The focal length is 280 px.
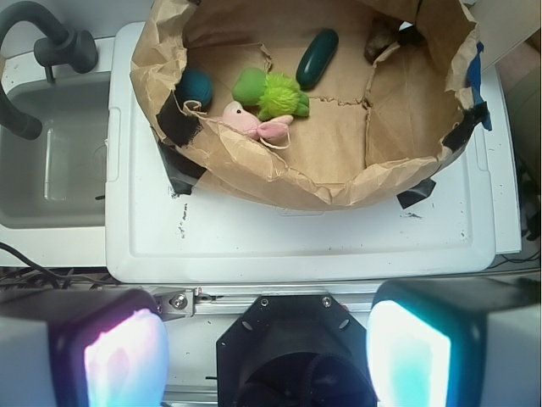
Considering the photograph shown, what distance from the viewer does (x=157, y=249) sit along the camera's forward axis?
285 millimetres

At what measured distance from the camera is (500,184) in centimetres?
28.4

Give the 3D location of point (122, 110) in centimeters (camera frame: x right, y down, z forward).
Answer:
(-15.0, -10.7, 30.3)

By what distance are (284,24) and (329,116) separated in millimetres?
111

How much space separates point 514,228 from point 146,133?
0.413m

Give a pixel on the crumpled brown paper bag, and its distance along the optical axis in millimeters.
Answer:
[280,181], 167 millimeters

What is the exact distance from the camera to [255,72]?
10.20 inches

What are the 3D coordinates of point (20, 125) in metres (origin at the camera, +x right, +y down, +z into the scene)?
(-0.216, -0.074, 0.236)

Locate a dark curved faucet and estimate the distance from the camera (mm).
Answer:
[51, 47], 280 mm

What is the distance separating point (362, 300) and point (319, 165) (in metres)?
0.142

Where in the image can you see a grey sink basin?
(51, 160)

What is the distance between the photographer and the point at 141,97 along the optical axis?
19.7 centimetres

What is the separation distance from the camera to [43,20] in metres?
0.248

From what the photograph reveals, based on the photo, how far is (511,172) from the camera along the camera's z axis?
0.285 metres

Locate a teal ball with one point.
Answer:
(195, 86)

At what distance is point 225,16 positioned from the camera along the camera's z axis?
0.275 m

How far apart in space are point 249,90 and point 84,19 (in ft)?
0.725

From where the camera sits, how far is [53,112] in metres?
0.353
